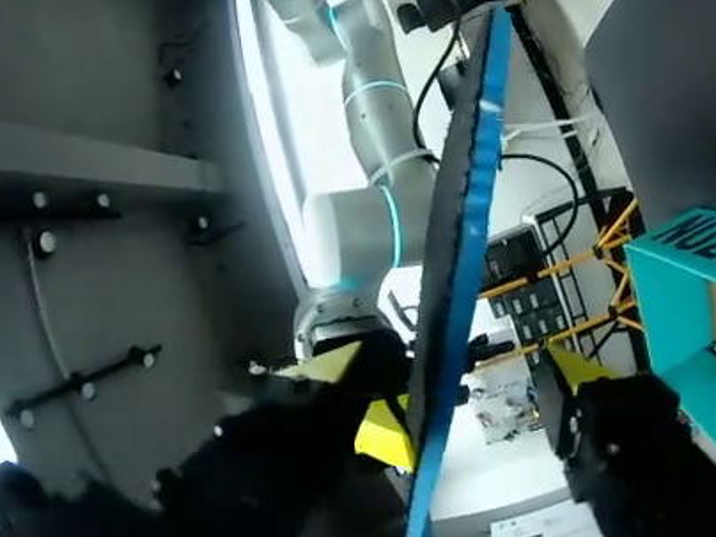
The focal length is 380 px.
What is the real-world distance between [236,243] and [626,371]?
3.728m

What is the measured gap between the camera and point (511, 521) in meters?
2.476

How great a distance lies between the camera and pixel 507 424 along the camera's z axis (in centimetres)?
308.8

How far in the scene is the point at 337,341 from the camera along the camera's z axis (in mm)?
276

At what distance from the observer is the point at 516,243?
249.5 centimetres

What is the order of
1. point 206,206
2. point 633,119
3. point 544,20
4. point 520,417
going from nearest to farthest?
point 633,119
point 544,20
point 520,417
point 206,206

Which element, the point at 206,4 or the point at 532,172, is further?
the point at 206,4

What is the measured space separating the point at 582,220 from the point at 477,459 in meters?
2.518

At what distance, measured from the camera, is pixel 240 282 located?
3.412 m

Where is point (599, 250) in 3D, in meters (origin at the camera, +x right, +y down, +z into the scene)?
(1.529, -0.077, 2.023)

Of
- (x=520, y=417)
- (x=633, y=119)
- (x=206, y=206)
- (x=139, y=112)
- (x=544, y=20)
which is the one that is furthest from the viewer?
(x=206, y=206)

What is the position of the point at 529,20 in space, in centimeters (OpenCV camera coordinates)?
(137.9, -213.2, 243.4)

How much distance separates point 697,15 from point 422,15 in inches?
87.16

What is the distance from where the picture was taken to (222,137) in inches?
127.01

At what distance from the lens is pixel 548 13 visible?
2.004m

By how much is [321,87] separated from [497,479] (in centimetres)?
397.2

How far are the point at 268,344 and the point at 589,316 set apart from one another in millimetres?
2876

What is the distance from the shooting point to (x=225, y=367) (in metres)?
3.005

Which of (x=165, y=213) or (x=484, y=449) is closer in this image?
(x=165, y=213)

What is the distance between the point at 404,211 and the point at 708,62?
444mm

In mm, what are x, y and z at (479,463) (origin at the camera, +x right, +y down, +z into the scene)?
(1083, 2007, 3257)

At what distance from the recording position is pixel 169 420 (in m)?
2.239
